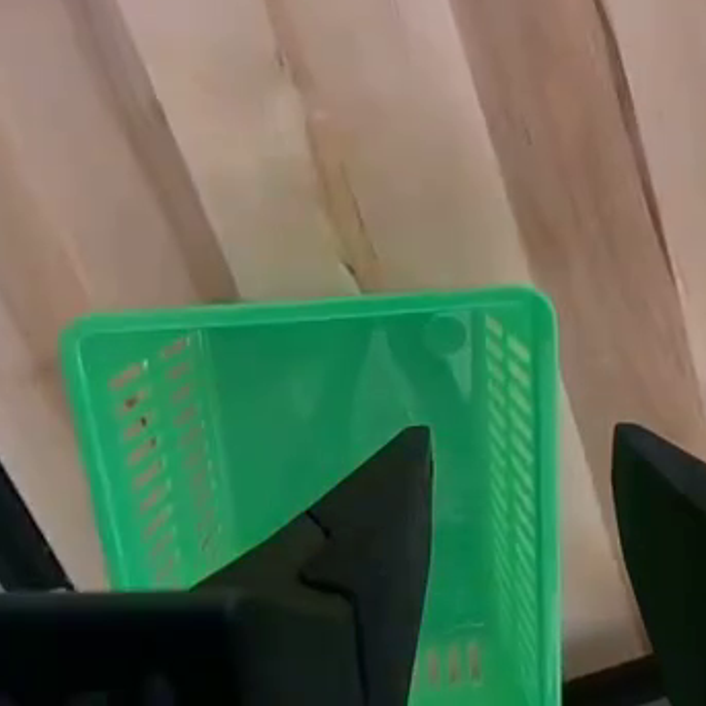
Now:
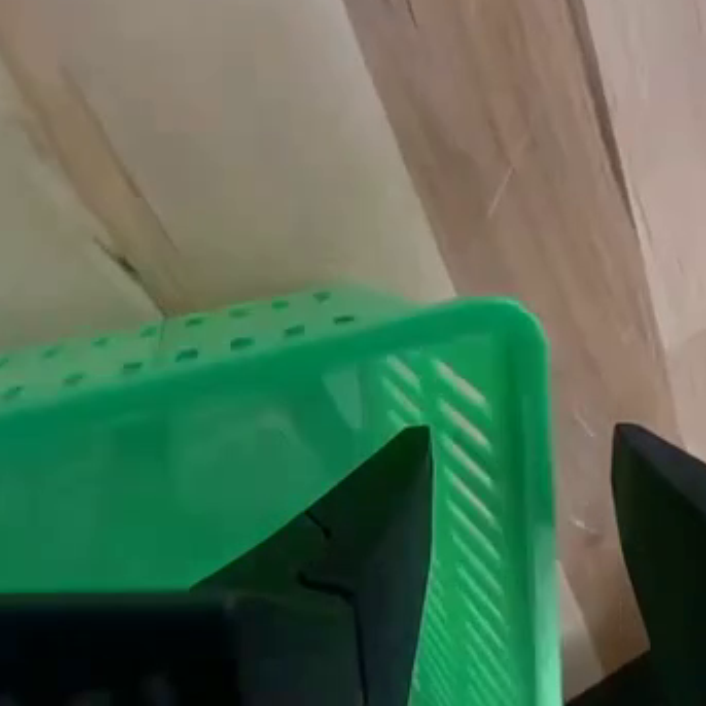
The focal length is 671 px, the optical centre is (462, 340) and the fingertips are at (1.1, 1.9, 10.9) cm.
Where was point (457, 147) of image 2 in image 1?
[551, 223]
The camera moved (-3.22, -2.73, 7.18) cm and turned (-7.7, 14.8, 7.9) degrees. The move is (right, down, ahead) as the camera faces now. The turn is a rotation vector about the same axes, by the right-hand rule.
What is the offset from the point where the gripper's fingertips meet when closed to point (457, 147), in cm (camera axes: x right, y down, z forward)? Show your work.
In image 1: (551, 223)
Lens distortion: small
Without the rotation = (551, 223) rotated by (7.7, -14.8, -7.9) degrees = (353, 127)
Shift in x = 353 - 457 = -104 px
Pixels from centre = 353 - 462 = -109 px
Depth = (focal length · move right - pixels from centre · move ahead) / shift = (671 · (-3.22) - (-109) · 7.18) / (-104) = (-2160.62 - (-782.62)) / (-104) = -1378 / (-104) = 13.2 cm
Right of the camera = (x - centre x) · depth / focal length = (457 - 462) · 13.2 / 671 = -0.1 cm
Down from the camera = (y - centre y) · depth / focal length = (147 - 340) · 13.2 / 671 = -3.8 cm
Offset = (right, down, depth) - fingertips = (-0.1, -3.8, 13.2) - (1.1, 1.9, 10.9) = (-1.2, -5.7, 2.3) cm
Between the fingers? no
